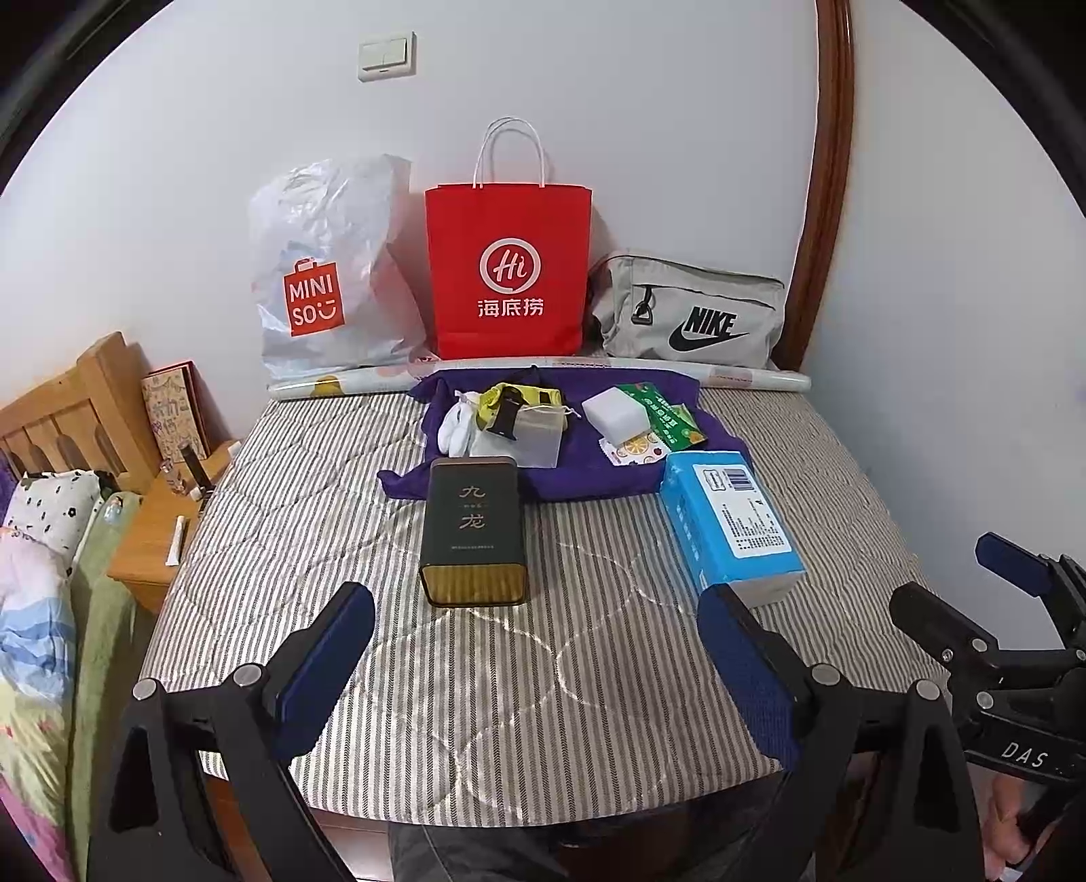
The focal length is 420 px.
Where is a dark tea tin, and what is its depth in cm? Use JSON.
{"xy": [475, 528], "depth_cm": 31.5}
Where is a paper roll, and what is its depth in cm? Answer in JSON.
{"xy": [746, 376], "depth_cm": 60.5}
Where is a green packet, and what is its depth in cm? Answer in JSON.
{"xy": [664, 410], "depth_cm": 48.3}
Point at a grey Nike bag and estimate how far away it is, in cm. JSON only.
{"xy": [693, 313], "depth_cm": 57.9}
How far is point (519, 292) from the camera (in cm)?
56.3
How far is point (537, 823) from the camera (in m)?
0.206
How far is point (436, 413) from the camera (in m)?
0.477
